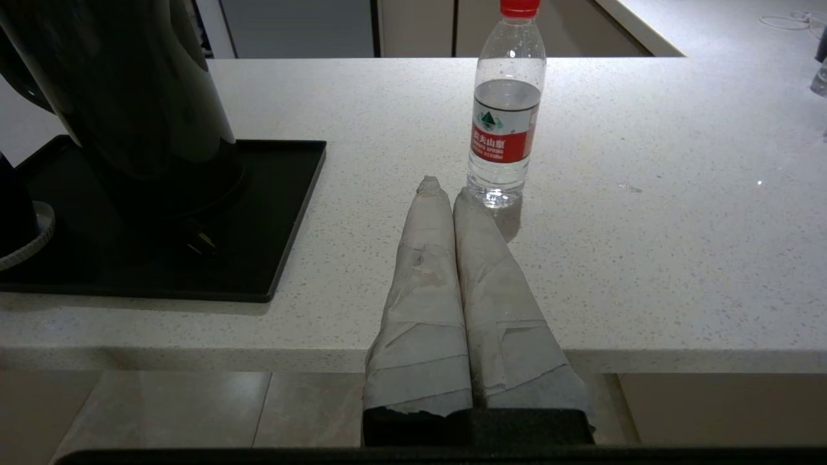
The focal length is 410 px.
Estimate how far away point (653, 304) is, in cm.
35.9
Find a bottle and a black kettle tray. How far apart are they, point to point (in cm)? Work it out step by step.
Bottle: pixel (509, 79), depth ≈ 35.4 cm
Black kettle tray: pixel (95, 260), depth ≈ 39.5 cm
Gap in the image plane ≈ 42.0 cm
Depth gap = 39.5 − 35.4 = 4.1 cm
Distance = √(gap in the image plane² + depth gap²) = √(42.0² + 4.1²) = 42.2 cm
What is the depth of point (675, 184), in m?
0.471
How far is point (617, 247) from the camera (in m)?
0.405
